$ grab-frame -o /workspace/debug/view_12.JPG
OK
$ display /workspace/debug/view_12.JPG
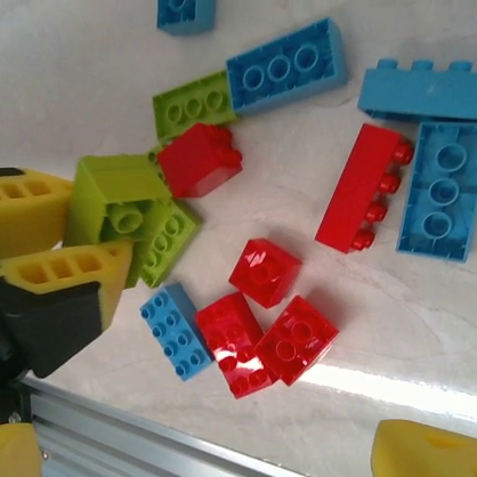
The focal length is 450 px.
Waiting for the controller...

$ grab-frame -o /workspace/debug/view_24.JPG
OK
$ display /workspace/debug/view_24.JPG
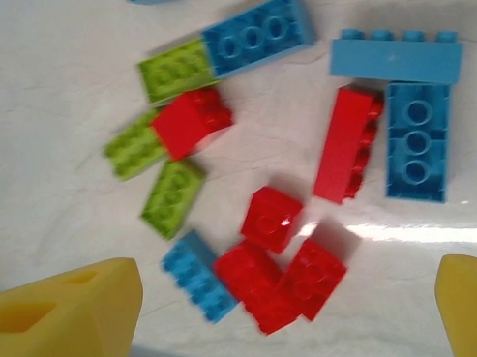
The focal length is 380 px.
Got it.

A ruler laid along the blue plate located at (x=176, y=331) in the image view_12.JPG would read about 0.063 m.
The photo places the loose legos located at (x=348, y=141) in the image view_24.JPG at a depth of 0.204 m.
